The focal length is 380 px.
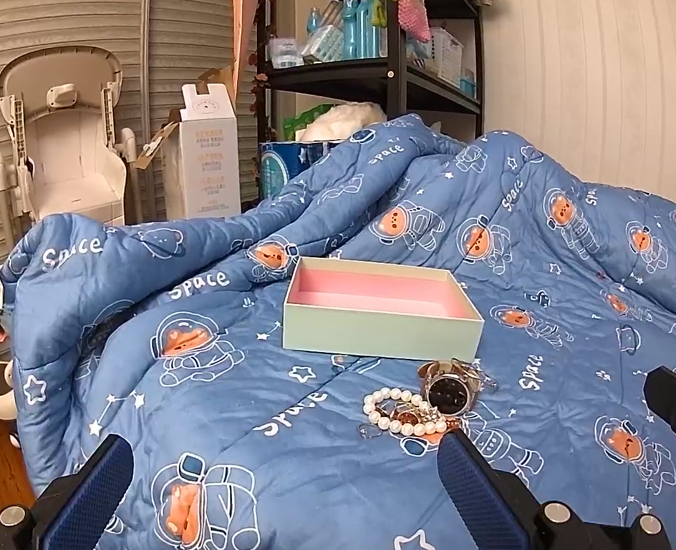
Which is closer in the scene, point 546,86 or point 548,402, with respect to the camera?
point 548,402

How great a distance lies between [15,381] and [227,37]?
192.8 centimetres

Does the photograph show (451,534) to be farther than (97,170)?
No

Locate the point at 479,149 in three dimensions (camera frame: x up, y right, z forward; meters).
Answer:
(0.228, 0.256, 0.630)

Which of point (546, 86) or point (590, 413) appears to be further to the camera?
point (546, 86)

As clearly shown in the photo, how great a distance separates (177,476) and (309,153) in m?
0.679

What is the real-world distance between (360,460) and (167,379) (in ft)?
0.575

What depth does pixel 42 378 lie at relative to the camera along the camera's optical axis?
269mm

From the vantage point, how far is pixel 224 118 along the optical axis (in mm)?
689

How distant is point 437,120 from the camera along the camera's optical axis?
1575 mm

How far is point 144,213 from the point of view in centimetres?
135.1

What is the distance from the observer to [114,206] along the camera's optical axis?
3.734ft

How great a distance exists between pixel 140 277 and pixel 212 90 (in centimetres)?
50.3

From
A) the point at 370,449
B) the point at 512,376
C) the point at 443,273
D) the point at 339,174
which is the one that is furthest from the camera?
the point at 339,174

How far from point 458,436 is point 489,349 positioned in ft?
1.097

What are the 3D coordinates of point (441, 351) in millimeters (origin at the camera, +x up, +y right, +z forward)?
(-74, 106, 372)

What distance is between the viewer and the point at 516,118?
1.391 meters

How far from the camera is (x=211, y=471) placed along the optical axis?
219 millimetres

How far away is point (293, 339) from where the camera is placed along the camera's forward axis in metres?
0.369

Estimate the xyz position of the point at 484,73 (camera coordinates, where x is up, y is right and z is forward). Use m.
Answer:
(0.878, 0.652, 1.411)

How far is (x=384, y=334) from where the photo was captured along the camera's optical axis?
365 mm

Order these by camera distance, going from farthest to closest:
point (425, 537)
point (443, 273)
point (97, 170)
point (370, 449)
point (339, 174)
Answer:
point (97, 170), point (339, 174), point (443, 273), point (370, 449), point (425, 537)

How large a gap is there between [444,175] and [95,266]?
0.514m
